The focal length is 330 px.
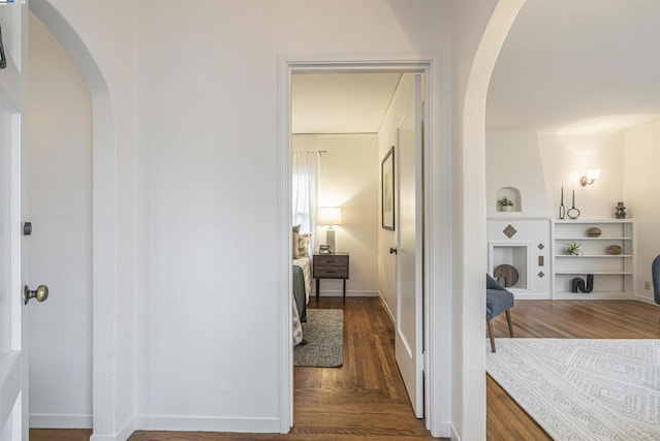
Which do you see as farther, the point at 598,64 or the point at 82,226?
the point at 598,64

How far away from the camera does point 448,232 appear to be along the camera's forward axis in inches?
72.6

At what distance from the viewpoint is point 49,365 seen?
6.15 ft

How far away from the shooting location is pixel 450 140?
182 centimetres

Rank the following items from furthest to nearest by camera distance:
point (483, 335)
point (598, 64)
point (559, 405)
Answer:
point (598, 64)
point (559, 405)
point (483, 335)

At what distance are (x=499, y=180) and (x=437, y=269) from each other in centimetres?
405

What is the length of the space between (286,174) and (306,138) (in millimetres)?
3559

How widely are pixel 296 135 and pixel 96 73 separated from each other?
12.2 ft

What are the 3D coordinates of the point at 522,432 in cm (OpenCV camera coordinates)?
(110, 121, 191)

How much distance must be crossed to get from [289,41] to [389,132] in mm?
2282

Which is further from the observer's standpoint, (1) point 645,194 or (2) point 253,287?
(1) point 645,194

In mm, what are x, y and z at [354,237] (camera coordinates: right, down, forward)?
(396, 264, 5317)

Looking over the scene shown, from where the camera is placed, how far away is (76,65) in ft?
5.24

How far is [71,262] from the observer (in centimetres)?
186

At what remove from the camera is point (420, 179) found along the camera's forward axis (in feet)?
6.67

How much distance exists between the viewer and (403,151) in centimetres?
264

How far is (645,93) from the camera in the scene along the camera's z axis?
11.8 feet

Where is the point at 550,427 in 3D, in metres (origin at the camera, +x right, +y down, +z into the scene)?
(1.27, 1.19, 1.93)

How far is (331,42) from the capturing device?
186 centimetres

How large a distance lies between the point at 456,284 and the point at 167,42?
208 cm

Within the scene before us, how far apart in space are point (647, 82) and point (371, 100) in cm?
270

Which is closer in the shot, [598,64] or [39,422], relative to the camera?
[39,422]

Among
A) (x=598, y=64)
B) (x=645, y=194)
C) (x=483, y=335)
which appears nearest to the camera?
(x=483, y=335)
